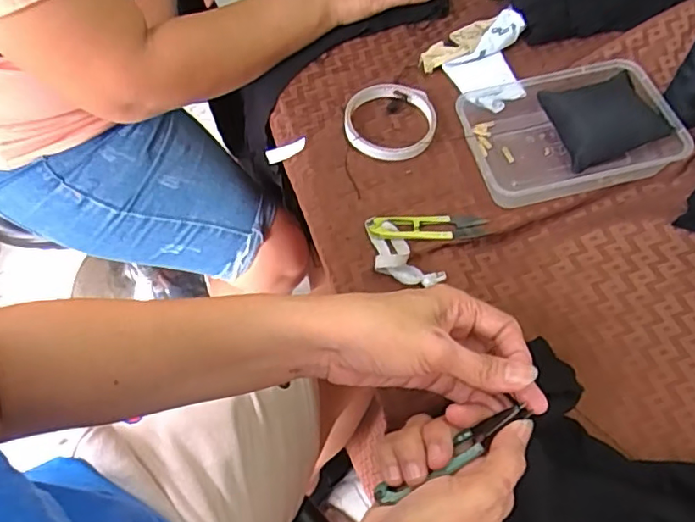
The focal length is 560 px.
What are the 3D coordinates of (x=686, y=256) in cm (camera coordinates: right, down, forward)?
(28.2, -0.4, 46.5)

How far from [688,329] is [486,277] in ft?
0.524

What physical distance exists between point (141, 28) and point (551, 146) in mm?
378

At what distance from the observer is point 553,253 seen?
0.476 m

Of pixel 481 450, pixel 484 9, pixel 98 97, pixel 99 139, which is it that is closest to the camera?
pixel 481 450

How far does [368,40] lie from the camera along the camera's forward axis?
0.592 metres

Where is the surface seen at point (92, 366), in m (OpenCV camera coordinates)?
(-0.149, 0.062, 0.327)

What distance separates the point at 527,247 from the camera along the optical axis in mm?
477

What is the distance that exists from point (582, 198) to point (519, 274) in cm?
9.6

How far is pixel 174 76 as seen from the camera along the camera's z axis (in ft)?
1.611

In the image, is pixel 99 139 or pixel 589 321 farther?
pixel 99 139

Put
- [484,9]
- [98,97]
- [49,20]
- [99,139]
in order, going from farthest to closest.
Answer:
[99,139], [484,9], [98,97], [49,20]

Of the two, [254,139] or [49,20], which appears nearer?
[49,20]

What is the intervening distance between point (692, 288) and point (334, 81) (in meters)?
0.373

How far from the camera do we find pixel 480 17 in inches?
23.12

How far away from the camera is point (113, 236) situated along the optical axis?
0.680m

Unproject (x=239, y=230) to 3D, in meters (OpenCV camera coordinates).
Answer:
(-0.138, -0.038, 0.710)

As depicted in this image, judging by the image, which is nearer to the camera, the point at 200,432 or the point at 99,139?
the point at 200,432

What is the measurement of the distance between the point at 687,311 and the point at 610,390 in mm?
97

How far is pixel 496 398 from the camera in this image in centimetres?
35.4

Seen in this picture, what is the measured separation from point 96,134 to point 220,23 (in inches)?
9.25

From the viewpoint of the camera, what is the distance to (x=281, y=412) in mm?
533

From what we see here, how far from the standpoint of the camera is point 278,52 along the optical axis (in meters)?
0.558
